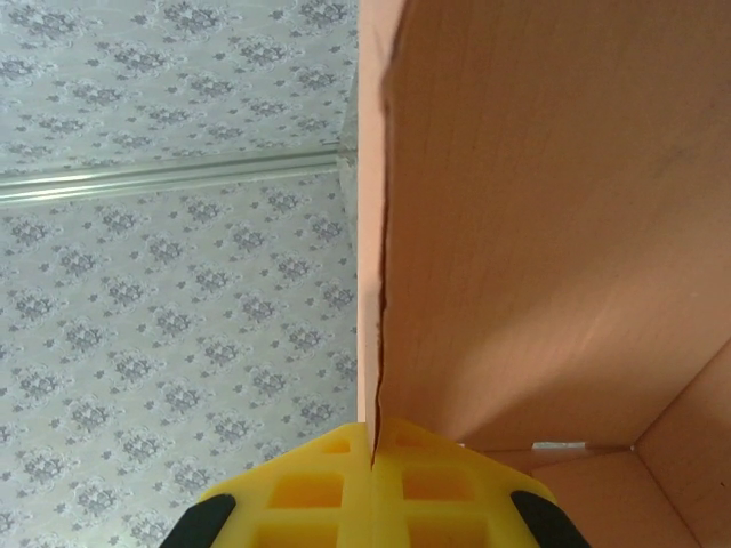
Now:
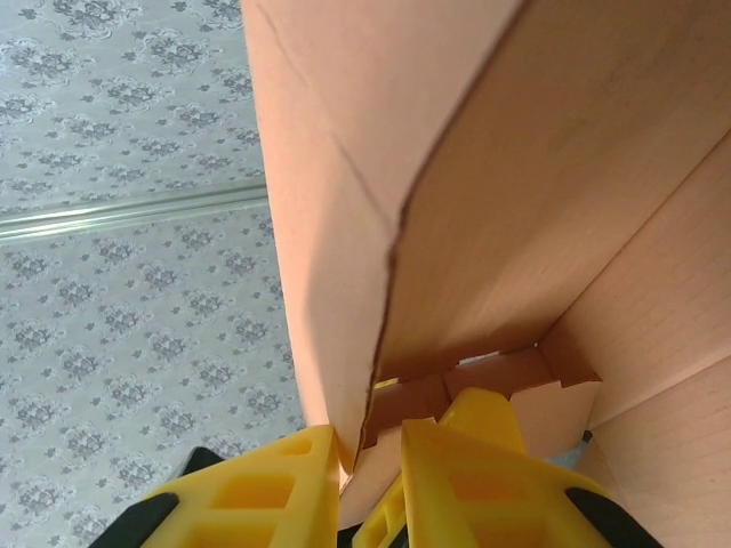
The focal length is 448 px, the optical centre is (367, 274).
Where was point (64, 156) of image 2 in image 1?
[66, 121]
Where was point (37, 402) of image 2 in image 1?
[40, 373]
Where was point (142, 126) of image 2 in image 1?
[150, 93]
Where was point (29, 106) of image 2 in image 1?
[28, 68]
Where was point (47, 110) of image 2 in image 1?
[48, 72]
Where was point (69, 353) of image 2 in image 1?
[72, 324]
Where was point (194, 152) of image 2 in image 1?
[204, 121]
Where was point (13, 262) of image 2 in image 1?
[12, 227]
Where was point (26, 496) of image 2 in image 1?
[31, 464]
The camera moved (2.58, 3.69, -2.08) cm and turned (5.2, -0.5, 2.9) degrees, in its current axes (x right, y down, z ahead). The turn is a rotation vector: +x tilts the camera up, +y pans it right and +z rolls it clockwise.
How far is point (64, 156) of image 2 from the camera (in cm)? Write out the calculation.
Match in image 1: (66, 121)
Lens distortion: small
Corrected for the turn = (66, 121) rotated by (-5.2, 0.5, -2.9) degrees = (73, 181)
Shift in y = 181 − 156 = 25 px
Pixels from centre = 181 − 274 = -93 px
Depth = (focal length × move down − pixels from centre × move ahead) ÷ shift = (448 × 3.69 − (-93) × (-2.08)) ÷ 25 = (1653.12 − 193.44) ÷ 25 = 1459.68 ÷ 25 = 58.4 cm
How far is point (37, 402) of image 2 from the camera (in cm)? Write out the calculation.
Match in image 1: (40, 373)
Lens distortion: small
Corrected for the turn = (40, 373) rotated by (-5.2, 0.5, -2.9) degrees = (44, 433)
Shift in y = 433 − 402 = 31 px
Pixels from centre = 433 − 274 = 159 px
Depth = (focal length × move down − pixels from centre × move ahead) ÷ shift = (448 × 3.69 − 159 × (-2.08)) ÷ 31 = (1653.12 − (-330.72)) ÷ 31 = 1983.84 ÷ 31 = 64.0 cm
